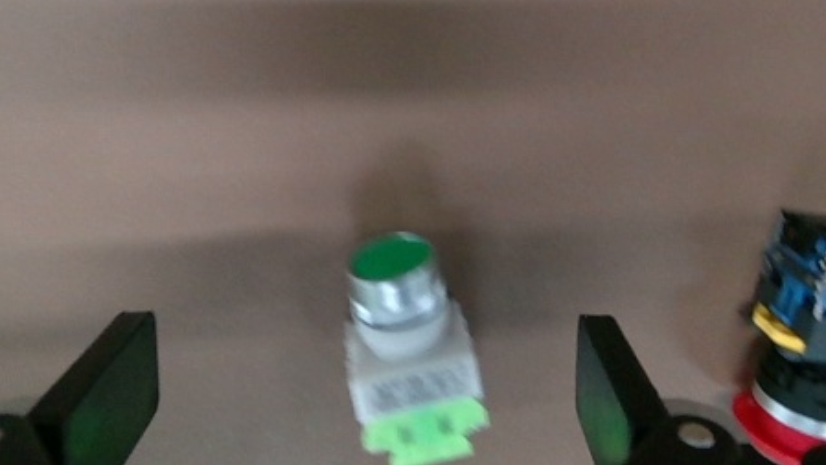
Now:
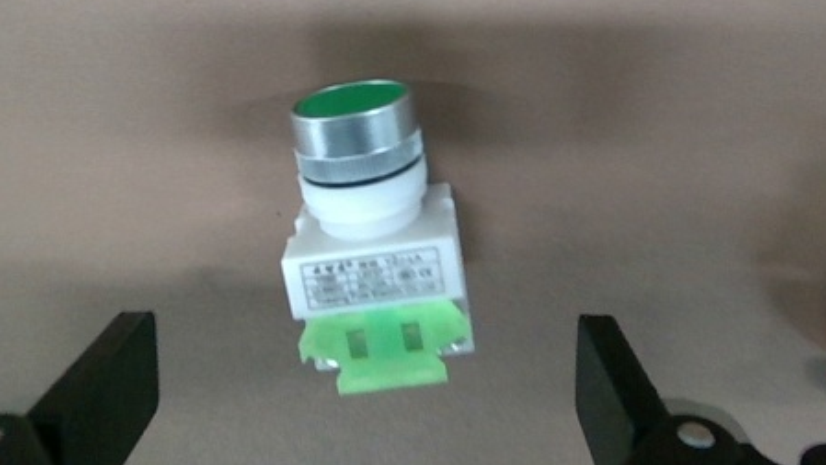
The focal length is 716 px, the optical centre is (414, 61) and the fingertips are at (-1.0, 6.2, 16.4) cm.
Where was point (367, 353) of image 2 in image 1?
[412, 440]
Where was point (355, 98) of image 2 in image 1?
[395, 259]
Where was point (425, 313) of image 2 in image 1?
[455, 407]
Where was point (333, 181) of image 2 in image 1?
[384, 324]
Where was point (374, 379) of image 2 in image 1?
[417, 457]
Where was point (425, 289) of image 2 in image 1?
[454, 391]
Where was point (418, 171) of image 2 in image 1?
[445, 310]
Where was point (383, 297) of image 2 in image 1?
[424, 400]
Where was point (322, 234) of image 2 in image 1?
[377, 359]
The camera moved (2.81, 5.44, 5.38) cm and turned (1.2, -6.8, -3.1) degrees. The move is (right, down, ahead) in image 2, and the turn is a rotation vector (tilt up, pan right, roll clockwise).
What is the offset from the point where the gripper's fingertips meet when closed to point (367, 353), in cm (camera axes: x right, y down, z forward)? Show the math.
Match in image 1: (412, 440)
Lens distortion: small
Corrected for the turn = (412, 440) rotated by (-1.2, 6.8, 3.1) degrees = (476, 463)
Disparity in y = 463 - 353 = 110 px
Pixels from centre = 463 - 61 = 402 px
Depth = (focal length * move down - pixels from centre * move ahead) / disparity = (716 * 5.44 - 402 * 5.38) / 110 = (3895.04 - 2162.76) / 110 = 1732.28 / 110 = 15.7 cm
Right of the camera = (x - centre x) * depth / focal length = (367 - 414) * 15.7 / 716 = -1.0 cm
Down from the camera = (y - centre y) * depth / focal length = (353 - 61) * 15.7 / 716 = 6.4 cm
Offset = (right, down, depth) - fingertips = (-1.0, 6.4, 15.7) - (-1.0, 6.2, 16.4) = (0.0, 0.2, -0.7) cm
Between the fingers? yes
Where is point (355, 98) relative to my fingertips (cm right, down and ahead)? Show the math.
Match in image 1: (395, 259)
Lens distortion: small
Corrected for the turn = (395, 259) rotated by (-1.2, 6.8, 3.1) degrees = (469, 277)
Disparity in y = 277 - 98 = 179 px
Pixels from centre = 277 - 61 = 216 px
Depth = (focal length * move down - pixels from centre * move ahead) / disparity = (716 * 5.44 - 216 * 5.38) / 179 = (3895.04 - 1162.08) / 179 = 2732.96 / 179 = 15.3 cm
Right of the camera = (x - centre x) * depth / focal length = (355 - 414) * 15.3 / 716 = -1.3 cm
Down from the camera = (y - centre y) * depth / focal length = (98 - 61) * 15.3 / 716 = 0.8 cm
Offset = (right, down, depth) - fingertips = (-1.3, 0.8, 15.3) - (-1.0, 6.2, 16.4) = (-0.3, -5.4, -1.1) cm
Between the fingers? no
